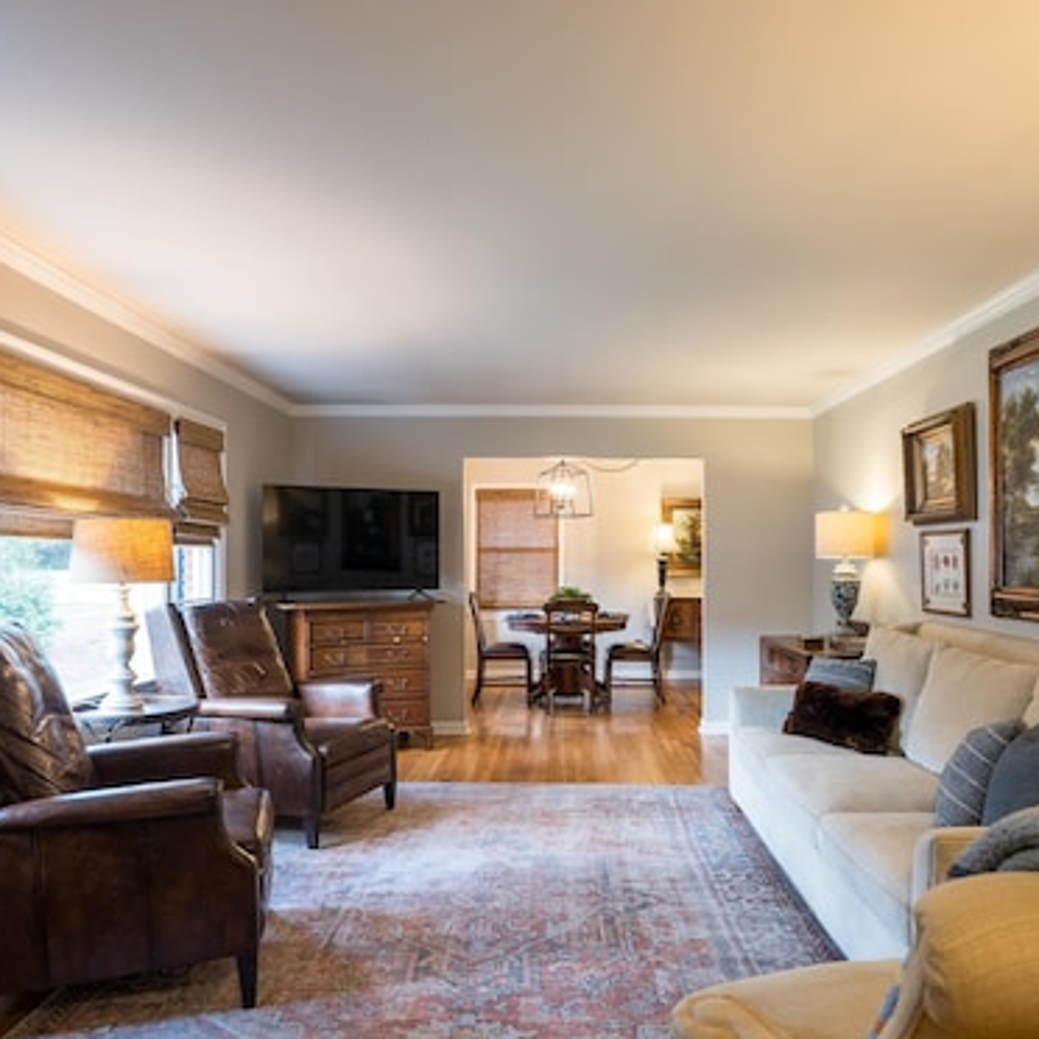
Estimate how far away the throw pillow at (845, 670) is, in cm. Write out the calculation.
Endpoints: (806, 669), (875, 675)
Real span ~ 32.0 cm
Span in the image = sqrt((875 - 806)**2 + (675 - 669)**2) = 69 px
Focal length ~ 810 px
Depth = focal length * real span / span in the image = 810 * 32.0 / 69 = 375.7 cm
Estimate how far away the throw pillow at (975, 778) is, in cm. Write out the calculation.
Endpoints: (995, 721), (948, 826)
Real span ~ 33.3 cm
Span in the image = sqrt((995 - 948)**2 + (826 - 721)**2) = 115 px
Depth = focal length * real span / span in the image = 810 * 33.3 / 115 = 234.5 cm
